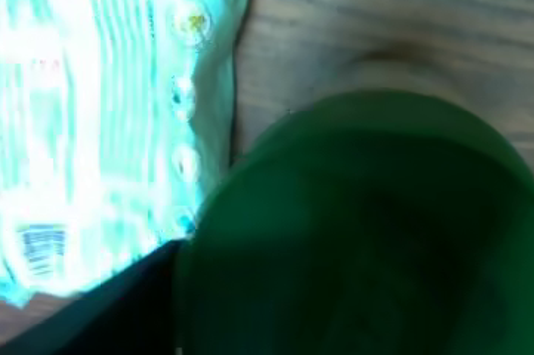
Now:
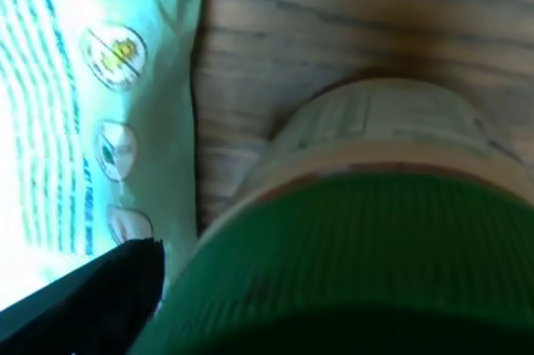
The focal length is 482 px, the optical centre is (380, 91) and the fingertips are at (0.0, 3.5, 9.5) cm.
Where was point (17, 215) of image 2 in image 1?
[96, 147]
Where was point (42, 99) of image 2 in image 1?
[128, 56]
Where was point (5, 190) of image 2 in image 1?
[89, 126]
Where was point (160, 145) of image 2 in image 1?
[211, 100]
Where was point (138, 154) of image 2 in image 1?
[197, 104]
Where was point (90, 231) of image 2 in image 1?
[153, 163]
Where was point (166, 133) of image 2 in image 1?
[216, 92]
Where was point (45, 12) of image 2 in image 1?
out of view
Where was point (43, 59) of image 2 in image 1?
[134, 25]
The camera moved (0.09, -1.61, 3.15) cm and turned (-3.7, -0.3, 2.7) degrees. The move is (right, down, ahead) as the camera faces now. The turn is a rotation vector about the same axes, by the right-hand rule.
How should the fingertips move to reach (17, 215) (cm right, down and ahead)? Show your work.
Match in image 1: (96, 147)
Lens distortion: small
Corrected for the turn = (96, 147) rotated by (3.7, 0.3, -2.7) degrees = (103, 129)
Disparity in x = 103 - 17 = 86 px
Pixels from centre = 103 - 380 = -277 px
Depth = (focal length * move right - pixels from centre * move ahead) / disparity = (482 * 0.09 - (-277) * 3.15) / 86 = (43.38 - (-872.55)) / 86 = 915.93 / 86 = 10.7 cm
Right of the camera = (x - centre x) * depth / focal length = (17 - 380) * 10.7 / 482 = -8.1 cm
Down from the camera = (y - centre y) * depth / focal length = (215 - 91) * 10.7 / 482 = 2.8 cm
From the fingertips = (right, down, depth) - fingertips = (-8.1, 2.8, 10.7) - (0.0, 3.5, 9.5) = (-8.1, -0.7, 1.2) cm
Would the fingertips close on that exact spot? no
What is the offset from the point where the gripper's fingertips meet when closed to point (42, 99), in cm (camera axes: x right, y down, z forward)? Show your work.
Match in image 1: (128, 56)
Lens distortion: small
Corrected for the turn = (128, 56) rotated by (3.7, 0.3, -2.7) degrees = (128, 37)
Disparity in x = 128 - 42 = 86 px
Pixels from centre = 128 - 380 = -252 px
Depth = (focal length * move right - pixels from centre * move ahead) / disparity = (482 * 0.09 - (-252) * 3.15) / 86 = (43.38 - (-793.8)) / 86 = 837.18 / 86 = 9.7 cm
Right of the camera = (x - centre x) * depth / focal length = (42 - 380) * 9.7 / 482 = -6.8 cm
Down from the camera = (y - centre y) * depth / focal length = (99 - 91) * 9.7 / 482 = 0.2 cm
From the fingertips = (right, down, depth) - fingertips = (-6.8, 0.2, 9.7) - (0.0, 3.5, 9.5) = (-6.8, -3.3, 0.2) cm
Would the fingertips close on that exact spot? no
